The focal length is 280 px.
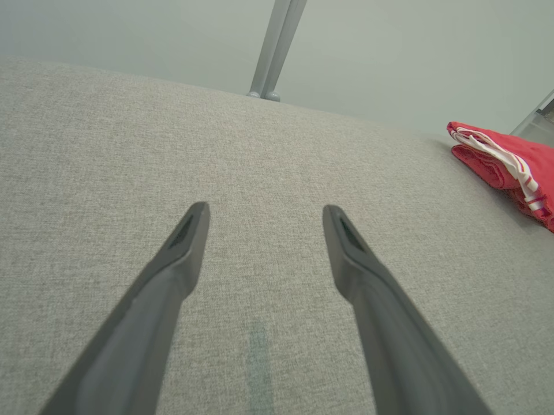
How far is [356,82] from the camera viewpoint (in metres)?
0.72

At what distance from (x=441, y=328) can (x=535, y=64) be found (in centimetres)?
103.7

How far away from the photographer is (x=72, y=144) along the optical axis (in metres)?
0.19

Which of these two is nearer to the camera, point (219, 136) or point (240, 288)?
point (240, 288)

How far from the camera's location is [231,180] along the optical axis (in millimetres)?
218

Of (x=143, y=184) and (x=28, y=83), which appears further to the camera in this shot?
(x=28, y=83)

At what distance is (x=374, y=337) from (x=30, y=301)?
0.481 feet

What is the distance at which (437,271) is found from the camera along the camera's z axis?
23.1cm

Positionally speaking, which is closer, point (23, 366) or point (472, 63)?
point (23, 366)

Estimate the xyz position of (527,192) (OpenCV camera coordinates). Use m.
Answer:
(0.291, -0.018, 0.337)

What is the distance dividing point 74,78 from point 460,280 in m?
0.39

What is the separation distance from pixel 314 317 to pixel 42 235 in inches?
6.20

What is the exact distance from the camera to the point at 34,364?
10.7cm

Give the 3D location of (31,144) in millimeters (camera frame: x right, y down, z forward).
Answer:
(-168, -43, 174)

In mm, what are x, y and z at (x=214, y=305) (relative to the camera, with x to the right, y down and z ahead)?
(-33, 52, 150)

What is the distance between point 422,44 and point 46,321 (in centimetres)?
86.6

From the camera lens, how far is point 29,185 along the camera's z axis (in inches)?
6.05

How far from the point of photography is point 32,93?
8.26 inches

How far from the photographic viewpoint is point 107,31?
0.47 metres

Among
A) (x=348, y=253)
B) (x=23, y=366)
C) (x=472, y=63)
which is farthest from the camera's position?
(x=472, y=63)

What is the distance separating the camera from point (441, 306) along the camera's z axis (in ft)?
0.69

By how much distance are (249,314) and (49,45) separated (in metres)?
0.62

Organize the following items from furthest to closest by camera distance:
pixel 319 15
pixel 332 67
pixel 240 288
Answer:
pixel 332 67 > pixel 319 15 > pixel 240 288
